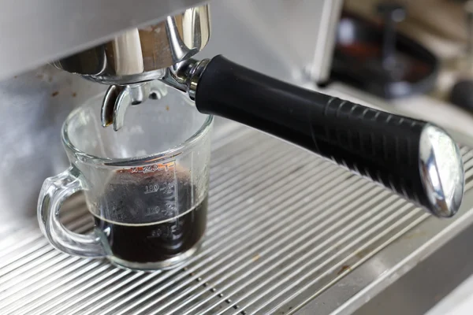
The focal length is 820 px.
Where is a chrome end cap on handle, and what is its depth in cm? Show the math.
Pixel: (441, 171)
Opposite edges: (433, 124), (448, 216)
Size in pixels = √((448 - 433)² + (216 - 124)²) = 93 px
Physical size ≈ 4.0 cm
Depth = focal length × physical size / size in pixels = 820 × 4.0 / 93 = 35.3 cm
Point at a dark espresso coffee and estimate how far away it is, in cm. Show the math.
Pixel: (155, 215)
Opposite edges: (94, 218), (206, 214)
Size in pixels = √((206 - 94)² + (218 - 214)²) = 112 px
Physical size ≈ 6.1 cm
Depth = focal length × physical size / size in pixels = 820 × 6.1 / 112 = 44.7 cm
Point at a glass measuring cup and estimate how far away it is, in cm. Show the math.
Pixel: (134, 183)
Opposite edges: (80, 255), (189, 101)
Size in pixels = √((189 - 80)² + (255 - 101)²) = 189 px
Physical size ≈ 10.4 cm
Depth = focal length × physical size / size in pixels = 820 × 10.4 / 189 = 45.1 cm
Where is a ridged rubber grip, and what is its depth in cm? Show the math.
Pixel: (318, 124)
Opposite edges: (202, 77), (418, 164)
Size in pixels = √((418 - 202)² + (164 - 77)²) = 233 px
Physical size ≈ 10.4 cm
Depth = focal length × physical size / size in pixels = 820 × 10.4 / 233 = 36.6 cm
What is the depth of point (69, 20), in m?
0.343
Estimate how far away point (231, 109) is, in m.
0.392
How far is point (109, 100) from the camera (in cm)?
42.1
